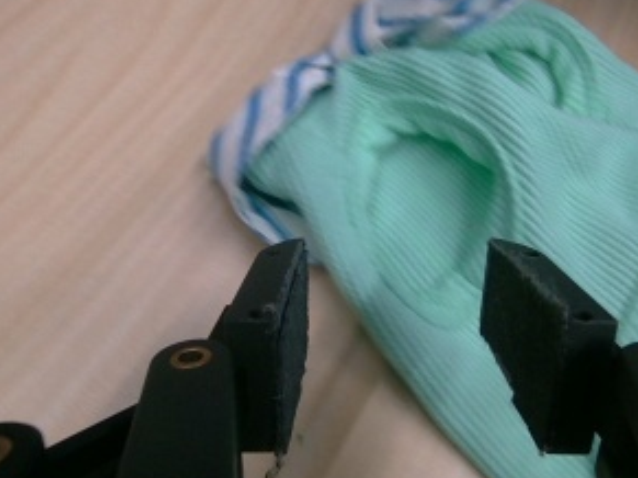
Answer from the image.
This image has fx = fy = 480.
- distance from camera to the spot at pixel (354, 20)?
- about 0.174 m
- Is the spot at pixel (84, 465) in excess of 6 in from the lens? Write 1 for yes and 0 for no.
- 0
